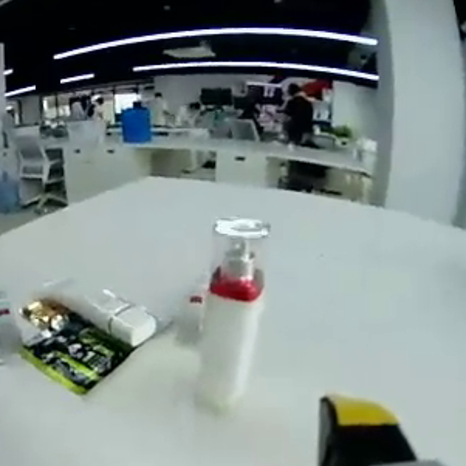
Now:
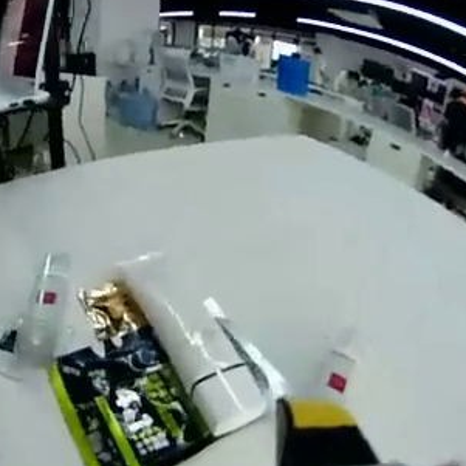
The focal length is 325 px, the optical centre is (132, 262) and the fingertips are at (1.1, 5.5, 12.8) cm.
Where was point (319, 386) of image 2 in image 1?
[186, 307]
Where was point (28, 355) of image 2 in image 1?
[7, 347]
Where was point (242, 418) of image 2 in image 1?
[144, 329]
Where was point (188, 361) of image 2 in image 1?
[101, 315]
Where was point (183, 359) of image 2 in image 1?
[98, 316]
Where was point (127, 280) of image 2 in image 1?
[49, 296]
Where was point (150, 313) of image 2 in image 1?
[71, 306]
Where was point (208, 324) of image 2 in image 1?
[103, 298]
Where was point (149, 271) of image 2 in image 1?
[63, 285]
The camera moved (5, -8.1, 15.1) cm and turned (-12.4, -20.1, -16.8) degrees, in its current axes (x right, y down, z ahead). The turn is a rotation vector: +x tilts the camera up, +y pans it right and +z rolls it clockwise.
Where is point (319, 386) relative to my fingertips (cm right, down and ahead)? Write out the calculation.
Match in image 1: (186, 307)
Lens distortion: too large to triangulate
Estimated depth ≈ 19.1 cm
Right of the camera ≈ 13.4 cm
Down from the camera ≈ 8.8 cm
From the fingertips = (right, down, depth) - fingertips = (13.4, 8.8, 19.1) - (1.1, 5.5, 12.8) = (12.3, 3.3, 6.3) cm
If I closed now, would that point be between the fingertips? no
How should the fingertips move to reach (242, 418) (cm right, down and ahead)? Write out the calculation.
Match in image 1: (144, 329)
Lens distortion: too large to triangulate
Estimated depth ≈ 17.9 cm
Right of the camera ≈ 6.9 cm
Down from the camera ≈ 9.8 cm
From the fingertips = (right, down, depth) - fingertips = (6.9, 9.8, 17.9) - (1.1, 5.5, 12.8) = (5.8, 4.3, 5.1) cm
If I closed now, would that point be between the fingertips? no
